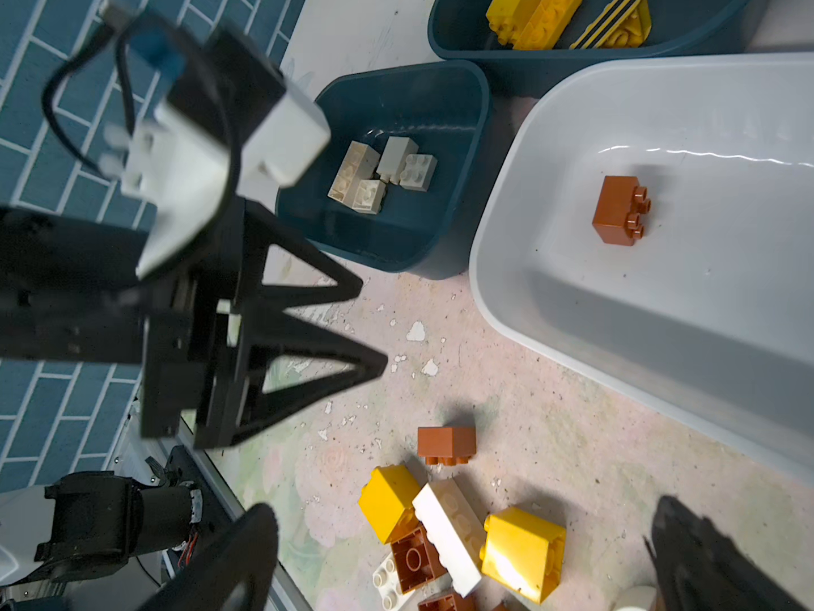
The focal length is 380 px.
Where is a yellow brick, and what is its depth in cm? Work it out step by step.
Position in the image: (386, 501)
Opposite edges: (366, 516), (418, 485)
Apparent span = √((418 − 366)² + (516 − 485)²) = 61 px
Physical span ≈ 4.4 cm
Distance from the camera = focal length × physical span ÷ apparent span = 380 × 4.4 ÷ 61 = 27.4 cm
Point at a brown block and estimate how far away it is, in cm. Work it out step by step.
Position in the image: (446, 444)
Opposite edges: (417, 446), (476, 446)
Apparent span = 476 − 417 = 59 px
Physical span ≈ 4.2 cm
Distance from the camera = focal length × physical span ÷ apparent span = 380 × 4.2 ÷ 59 = 27.1 cm
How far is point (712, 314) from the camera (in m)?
0.222
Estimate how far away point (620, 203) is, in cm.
23.5
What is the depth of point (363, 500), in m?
0.294
